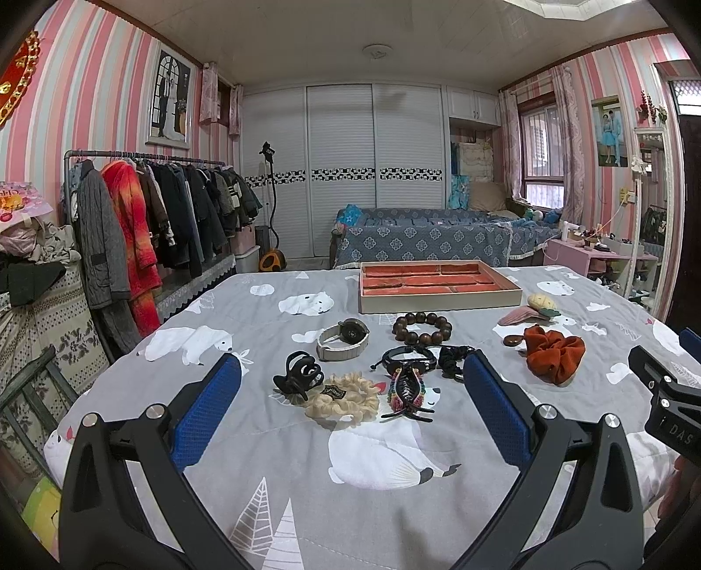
how far away is the watch from the camera in this shot
Use centimetres. About 40.8 centimetres.
What's the z-distance of the clothes rack from the camera in centimetres? 95.7 centimetres.
